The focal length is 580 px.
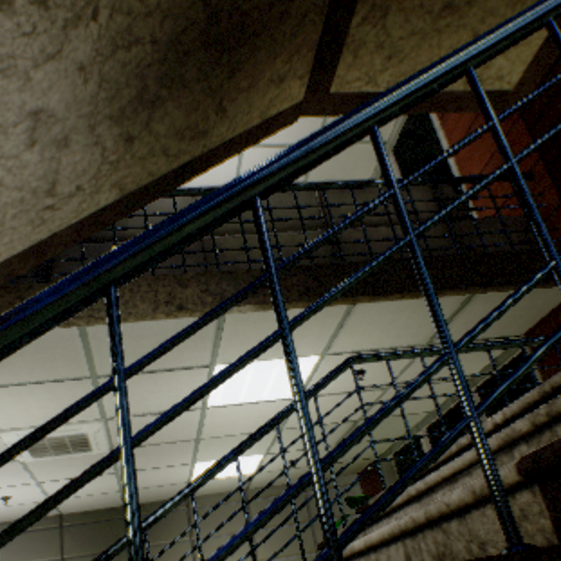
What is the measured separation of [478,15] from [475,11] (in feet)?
0.17

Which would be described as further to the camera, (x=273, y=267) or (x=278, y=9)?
(x=278, y=9)

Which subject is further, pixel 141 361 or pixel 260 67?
pixel 260 67

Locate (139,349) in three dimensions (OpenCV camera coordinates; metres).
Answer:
(-1.10, 0.55, 4.39)

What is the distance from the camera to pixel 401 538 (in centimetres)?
163

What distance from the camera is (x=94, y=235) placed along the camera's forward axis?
4.54 meters

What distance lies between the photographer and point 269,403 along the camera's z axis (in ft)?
19.5

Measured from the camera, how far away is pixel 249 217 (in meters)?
4.92

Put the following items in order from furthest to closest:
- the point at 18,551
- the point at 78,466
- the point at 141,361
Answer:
the point at 18,551 → the point at 78,466 → the point at 141,361

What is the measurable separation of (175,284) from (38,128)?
1.28 metres

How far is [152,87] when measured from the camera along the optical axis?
3.69m

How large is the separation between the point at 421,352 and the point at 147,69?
246cm

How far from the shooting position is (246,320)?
4351 mm

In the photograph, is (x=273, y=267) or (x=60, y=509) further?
(x=60, y=509)

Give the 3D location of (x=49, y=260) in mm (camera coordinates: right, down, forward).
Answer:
(-1704, -127, 4215)

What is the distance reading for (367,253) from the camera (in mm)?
4810

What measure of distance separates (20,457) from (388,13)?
5.27m

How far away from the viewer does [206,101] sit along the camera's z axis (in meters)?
4.16

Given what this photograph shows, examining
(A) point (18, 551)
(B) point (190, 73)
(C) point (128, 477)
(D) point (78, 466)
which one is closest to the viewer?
(C) point (128, 477)

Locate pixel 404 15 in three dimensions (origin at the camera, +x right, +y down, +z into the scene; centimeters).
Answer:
(88, -186, 473)

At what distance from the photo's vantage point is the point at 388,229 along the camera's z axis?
5.10 metres

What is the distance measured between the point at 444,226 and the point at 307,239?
1.28 m

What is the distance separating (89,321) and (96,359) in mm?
743
